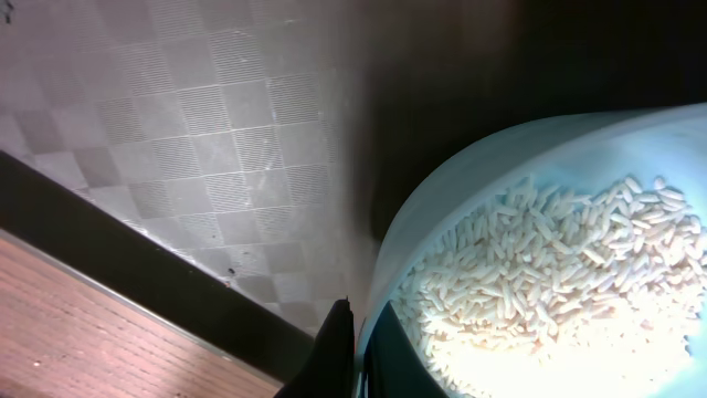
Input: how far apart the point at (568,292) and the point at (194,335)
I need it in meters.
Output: 0.121 m
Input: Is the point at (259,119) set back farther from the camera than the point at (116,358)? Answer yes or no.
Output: No
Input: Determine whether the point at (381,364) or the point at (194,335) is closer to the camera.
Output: The point at (381,364)
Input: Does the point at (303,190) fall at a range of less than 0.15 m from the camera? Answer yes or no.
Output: Yes
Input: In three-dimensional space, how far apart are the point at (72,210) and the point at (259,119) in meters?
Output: 0.067 m
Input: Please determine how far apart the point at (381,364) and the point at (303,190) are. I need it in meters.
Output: 0.057 m
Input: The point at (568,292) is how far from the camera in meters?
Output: 0.114 m
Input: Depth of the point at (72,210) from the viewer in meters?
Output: 0.110 m
